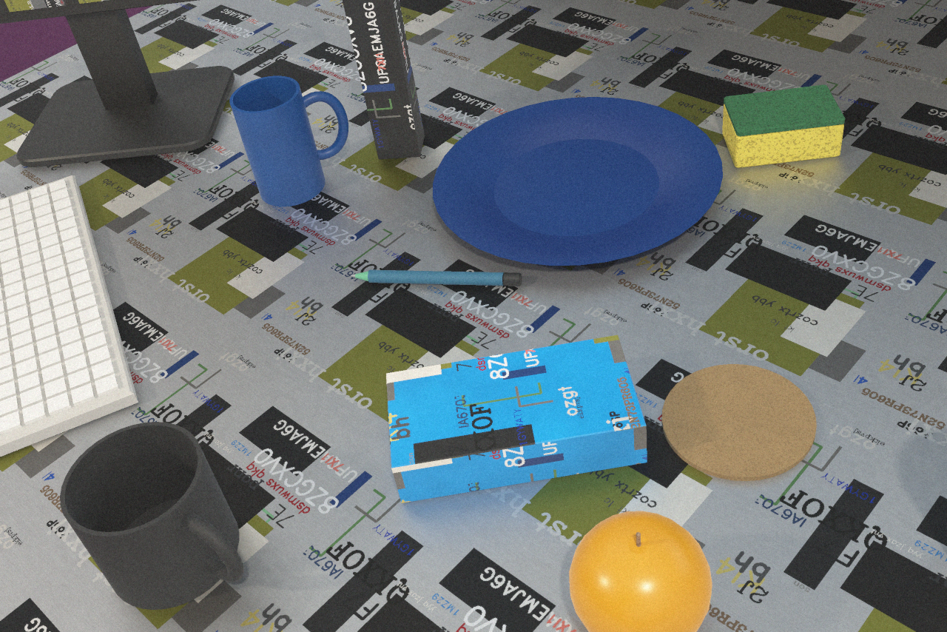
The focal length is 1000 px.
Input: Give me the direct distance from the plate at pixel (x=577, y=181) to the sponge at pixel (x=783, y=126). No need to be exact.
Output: approx 188 mm
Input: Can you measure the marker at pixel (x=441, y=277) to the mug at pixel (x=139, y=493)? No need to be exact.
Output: They're about 297 mm apart.
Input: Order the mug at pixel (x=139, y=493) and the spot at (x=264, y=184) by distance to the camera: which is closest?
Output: The mug at pixel (x=139, y=493) is in front.
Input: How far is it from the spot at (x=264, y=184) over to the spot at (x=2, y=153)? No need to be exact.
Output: I get 365 mm.
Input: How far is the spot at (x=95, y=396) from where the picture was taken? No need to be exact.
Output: Maybe 785 mm.
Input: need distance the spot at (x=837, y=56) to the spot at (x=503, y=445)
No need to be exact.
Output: It's about 630 mm.
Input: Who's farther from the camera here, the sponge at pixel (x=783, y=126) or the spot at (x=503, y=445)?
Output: The farther one is the sponge at pixel (x=783, y=126).
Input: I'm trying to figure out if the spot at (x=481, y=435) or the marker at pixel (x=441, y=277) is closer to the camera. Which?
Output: It's the spot at (x=481, y=435).
